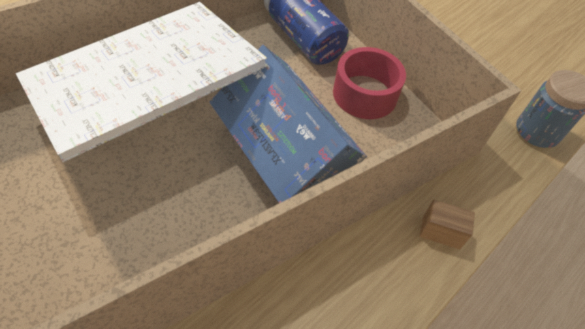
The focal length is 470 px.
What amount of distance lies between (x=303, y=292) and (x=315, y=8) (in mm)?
396

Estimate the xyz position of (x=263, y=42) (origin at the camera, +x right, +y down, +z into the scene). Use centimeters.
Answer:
(-4.5, -18.7, 72.7)

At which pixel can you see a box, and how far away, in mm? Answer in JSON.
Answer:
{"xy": [284, 128], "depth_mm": 526}

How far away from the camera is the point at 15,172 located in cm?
56.1

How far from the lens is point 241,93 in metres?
0.565

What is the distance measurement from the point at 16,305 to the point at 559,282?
49.62 inches

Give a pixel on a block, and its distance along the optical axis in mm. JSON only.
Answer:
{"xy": [447, 224], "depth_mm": 524}

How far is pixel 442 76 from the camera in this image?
0.625 m

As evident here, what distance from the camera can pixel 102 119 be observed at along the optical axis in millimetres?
491

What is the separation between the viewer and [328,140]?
49.8cm

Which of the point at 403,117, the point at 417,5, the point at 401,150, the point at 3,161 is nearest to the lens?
the point at 401,150

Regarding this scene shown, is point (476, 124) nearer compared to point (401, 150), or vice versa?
point (401, 150)

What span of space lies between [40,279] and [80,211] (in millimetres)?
84

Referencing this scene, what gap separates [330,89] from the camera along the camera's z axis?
0.681 m

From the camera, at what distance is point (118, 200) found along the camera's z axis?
550mm

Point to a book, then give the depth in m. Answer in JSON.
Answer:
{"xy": [136, 78], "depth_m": 0.535}

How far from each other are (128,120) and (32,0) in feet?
0.715

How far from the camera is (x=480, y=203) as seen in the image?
592mm

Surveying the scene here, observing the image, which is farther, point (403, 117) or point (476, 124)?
point (403, 117)

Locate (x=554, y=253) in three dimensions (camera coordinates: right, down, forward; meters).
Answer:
(0.718, 0.244, 1.297)
